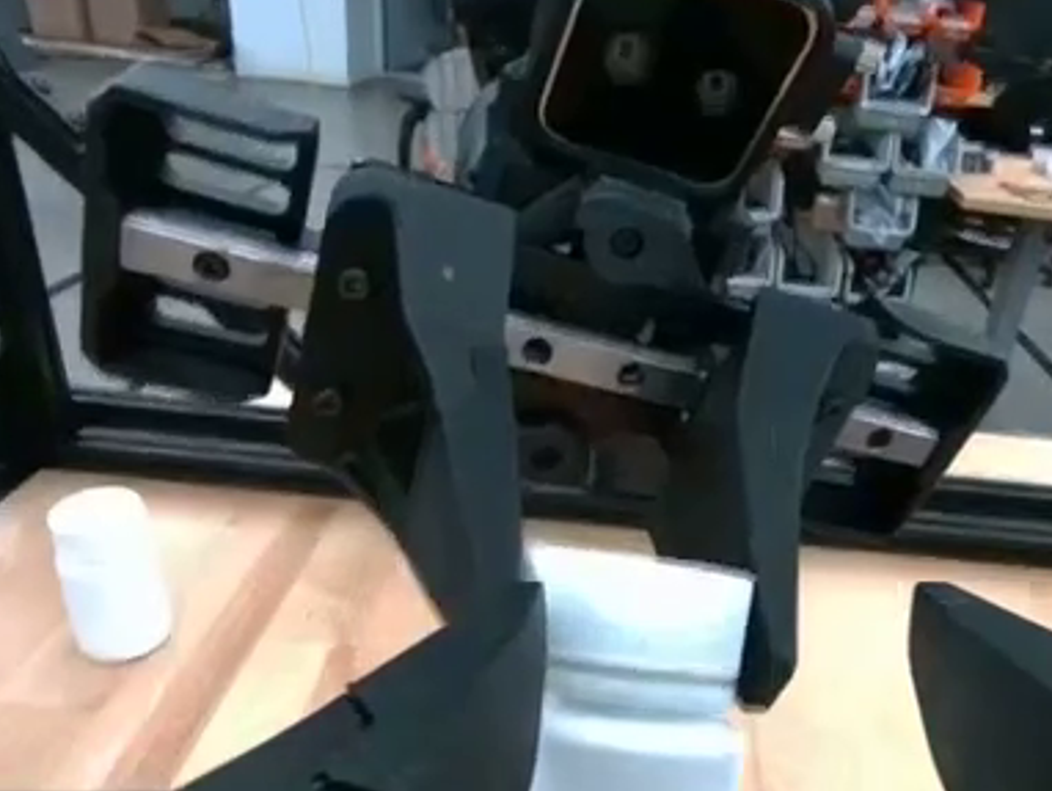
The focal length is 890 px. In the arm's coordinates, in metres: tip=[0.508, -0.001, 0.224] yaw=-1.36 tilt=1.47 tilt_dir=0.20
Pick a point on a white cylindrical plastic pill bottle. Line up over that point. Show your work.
White cylindrical plastic pill bottle: pixel (629, 737)
Going straight down, the gripper lands at: (710, 697)
Error right in the picture ≈ -0.010 m
Error up in the picture ≈ -0.004 m
Picture right, in the arm's axes = (cos(yaw), sin(yaw)) = (cos(-1.36), sin(-1.36)) = (0.209, -0.978)
Picture up, in the arm's axes = (-sin(yaw), cos(yaw)) = (0.978, 0.209)
Move = error right × picture right + error up × picture up = -0.010 × (0.209, -0.978) + (-0.004) × (0.978, 0.209) = (-0.006, 0.009) m
Goal = tip + move = (0.508, -0.001) + (-0.006, 0.009) = (0.502, 0.008) m
Length of the move = √((-0.006)² + 0.009²) = 0.011 m
Lined up to begin with (within 0.02 m)? 0.011 < 0.02, so yes
